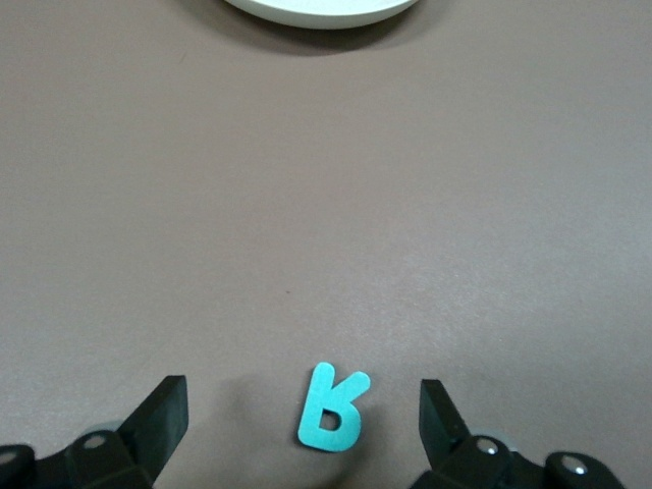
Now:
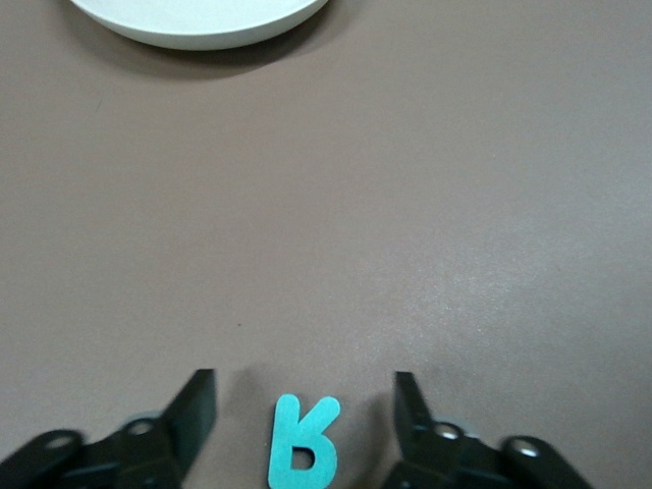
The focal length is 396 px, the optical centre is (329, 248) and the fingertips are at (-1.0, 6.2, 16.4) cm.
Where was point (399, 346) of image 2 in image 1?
[428, 340]
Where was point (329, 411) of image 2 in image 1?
[360, 384]
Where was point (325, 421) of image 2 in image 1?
[355, 392]
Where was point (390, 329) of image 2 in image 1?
[422, 323]
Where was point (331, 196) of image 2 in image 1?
[387, 191]
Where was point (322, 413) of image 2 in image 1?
[353, 385]
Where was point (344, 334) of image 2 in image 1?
[380, 320]
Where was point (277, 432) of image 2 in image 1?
[311, 394]
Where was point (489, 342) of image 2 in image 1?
[507, 353]
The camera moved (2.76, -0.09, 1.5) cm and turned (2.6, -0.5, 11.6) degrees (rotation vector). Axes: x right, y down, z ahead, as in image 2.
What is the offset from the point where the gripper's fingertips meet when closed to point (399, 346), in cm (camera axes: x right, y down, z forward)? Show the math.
In image 1: (428, 340)
Lens distortion: small
With the camera's turn undone = (428, 340) rotated by (-2.6, 0.5, -11.6) degrees = (451, 337)
Disparity in x = 451 - 399 = 52 px
Pixels from centre = 451 - 329 = 122 px
Depth = (focal length · move right - pixels from centre · move ahead) / disparity = (396 · 2.76 - 122 · 1.5) / 52 = (1092.96 - 183) / 52 = 909.96 / 52 = 17.5 cm
Right of the camera = (x - centre x) · depth / focal length = (399 - 329) · 17.5 / 396 = 3.1 cm
Down from the camera = (y - centre y) · depth / focal length = (346 - 248) · 17.5 / 396 = 4.3 cm
Offset = (right, down, depth) - fingertips = (3.1, 4.3, 17.5) - (-1.0, 6.2, 16.4) = (4.1, -1.9, 1.1) cm
Between the fingers? maybe
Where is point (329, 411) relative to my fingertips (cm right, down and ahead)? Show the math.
In image 1: (360, 384)
Lens distortion: small
With the camera's turn undone = (360, 384) rotated by (-2.6, 0.5, -11.6) degrees = (393, 395)
Disparity in x = 393 - 329 = 64 px
Pixels from centre = 393 - 329 = 64 px
Depth = (focal length · move right - pixels from centre · move ahead) / disparity = (396 · 2.76 - 64 · 1.5) / 64 = (1092.96 - 96) / 64 = 996.96 / 64 = 15.6 cm
Right of the camera = (x - centre x) · depth / focal length = (329 - 329) · 15.6 / 396 = 0.0 cm
Down from the camera = (y - centre y) · depth / focal length = (411 - 248) · 15.6 / 396 = 6.4 cm
Offset = (right, down, depth) - fingertips = (0.0, 6.4, 15.6) - (-1.0, 6.2, 16.4) = (1.0, 0.2, -0.8) cm
Between the fingers? yes
